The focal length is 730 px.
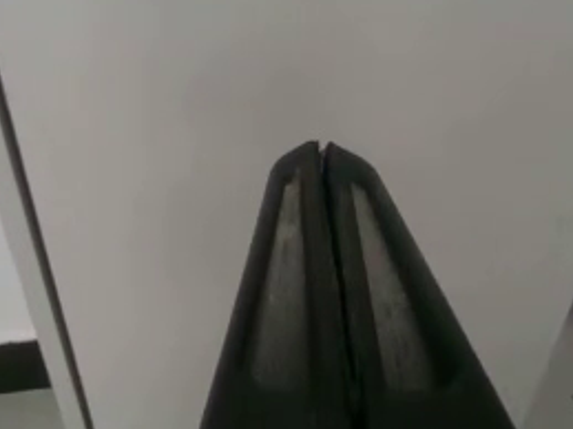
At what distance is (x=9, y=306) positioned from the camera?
715 millimetres

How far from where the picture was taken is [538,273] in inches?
15.20

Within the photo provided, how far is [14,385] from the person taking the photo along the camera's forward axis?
2.512 ft

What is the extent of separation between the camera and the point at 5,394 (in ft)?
2.524
